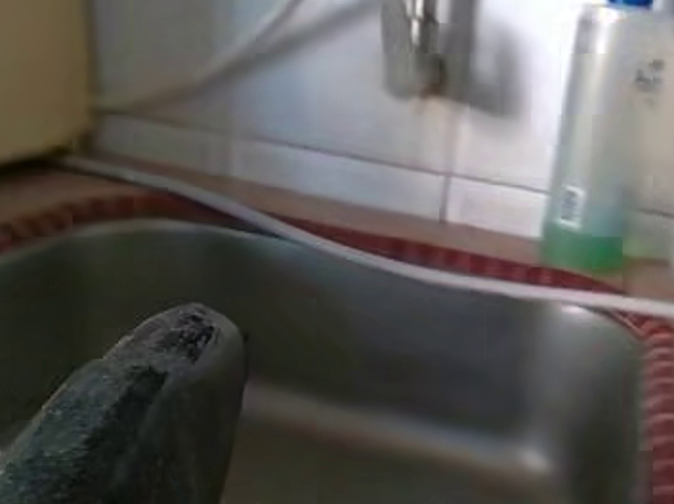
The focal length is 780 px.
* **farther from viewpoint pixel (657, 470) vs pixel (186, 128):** pixel (186, 128)
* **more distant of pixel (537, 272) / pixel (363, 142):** pixel (363, 142)
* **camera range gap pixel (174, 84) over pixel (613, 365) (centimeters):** 20.5
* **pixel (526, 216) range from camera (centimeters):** 59.0
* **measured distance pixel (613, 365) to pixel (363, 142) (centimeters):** 27.3
